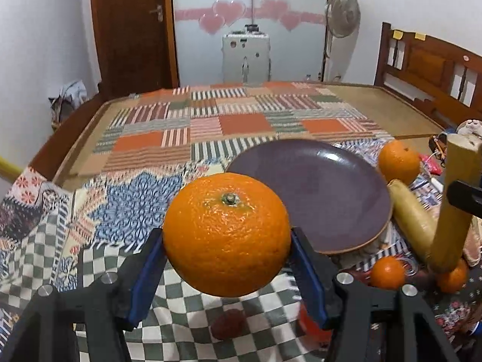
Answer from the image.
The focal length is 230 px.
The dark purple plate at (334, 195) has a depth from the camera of 252mm.
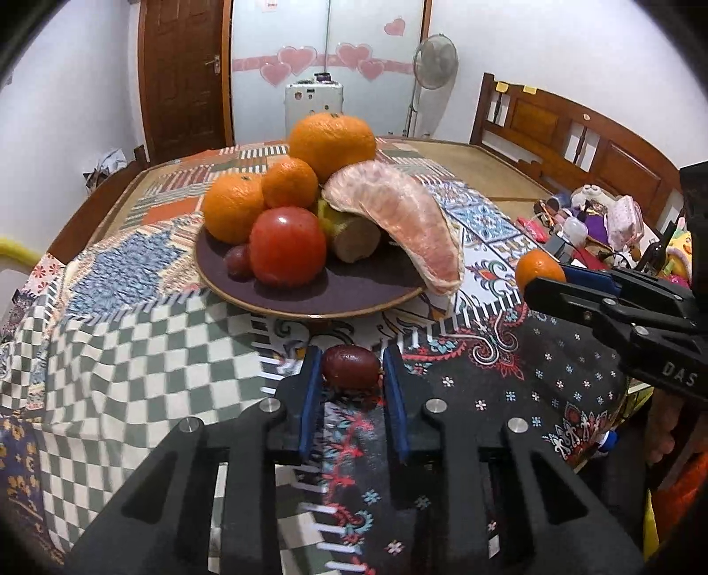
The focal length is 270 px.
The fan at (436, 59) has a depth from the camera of 1234mm.
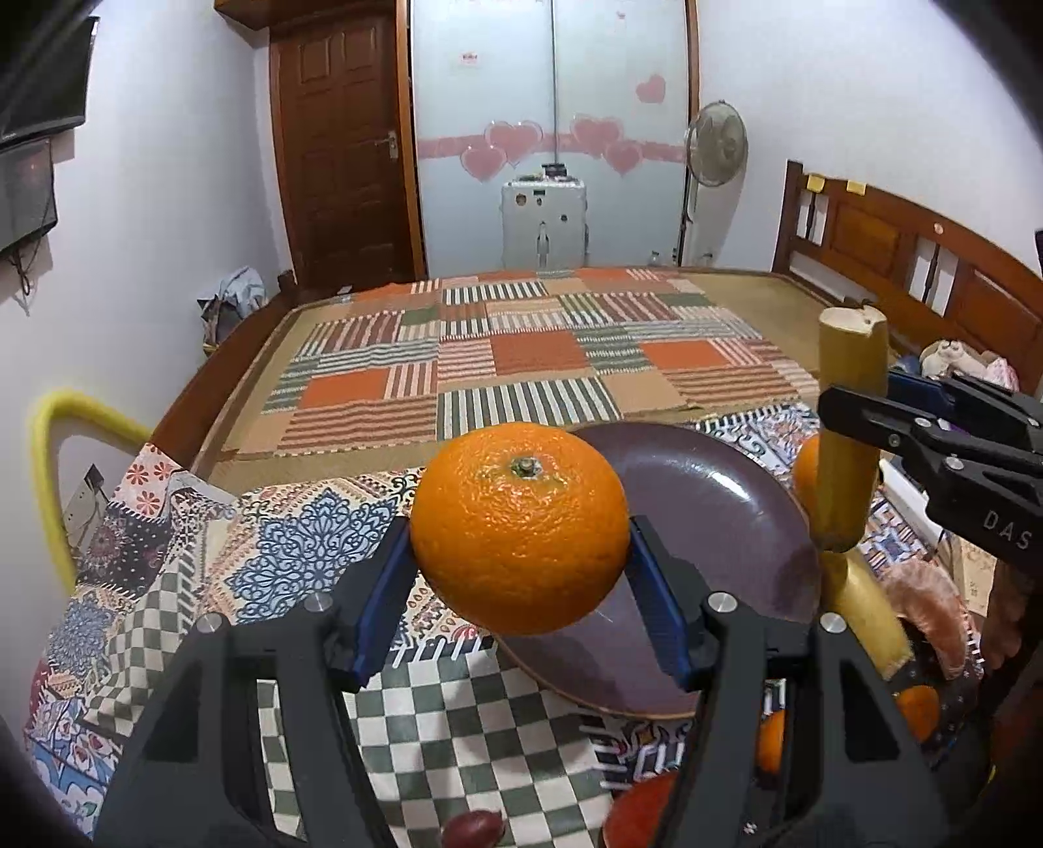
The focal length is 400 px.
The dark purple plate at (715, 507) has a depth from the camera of 225mm.
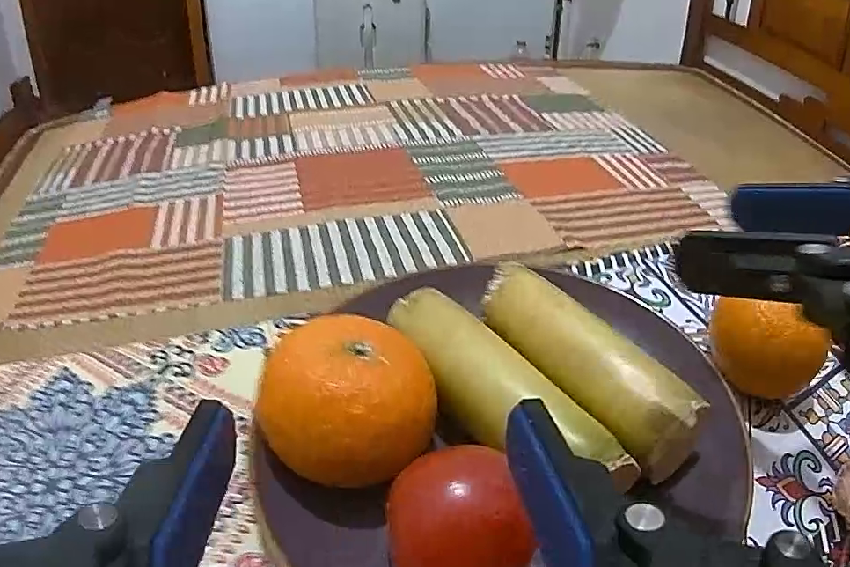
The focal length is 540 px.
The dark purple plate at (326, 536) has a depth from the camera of 166mm.
